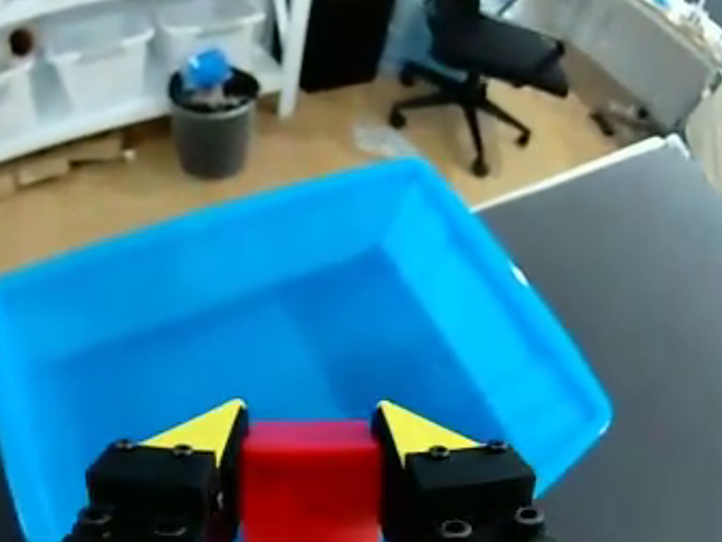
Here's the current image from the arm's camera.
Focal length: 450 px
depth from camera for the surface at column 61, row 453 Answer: Close to 15.3 cm.
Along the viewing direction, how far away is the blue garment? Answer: I'd need a view that shows the blue garment, and this one doesn't.
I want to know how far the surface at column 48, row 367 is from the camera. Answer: Somewhere near 18.4 cm.
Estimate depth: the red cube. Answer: The camera is 9.6 cm from the red cube.
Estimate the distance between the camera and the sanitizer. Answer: I can't see the sanitizer here.
